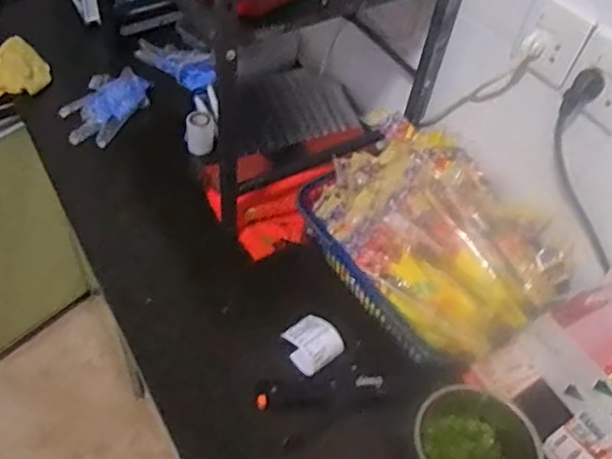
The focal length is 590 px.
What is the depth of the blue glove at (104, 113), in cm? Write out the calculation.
Edges: (69, 143), (139, 75)
Real size ≈ 18.2 cm
Apparent size = √((139 − 69)² + (143 − 75)²) = 98 px
Depth = focal length × real size ÷ apparent size = 590 × 18.2 ÷ 98 = 109.6 cm
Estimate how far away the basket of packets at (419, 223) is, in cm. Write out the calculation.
Edges: (337, 158), (499, 347)
Real size ≈ 35.9 cm
Apparent size = √((499 − 337)² + (347 − 158)²) = 249 px
Depth = focal length × real size ÷ apparent size = 590 × 35.9 ÷ 249 = 85.1 cm
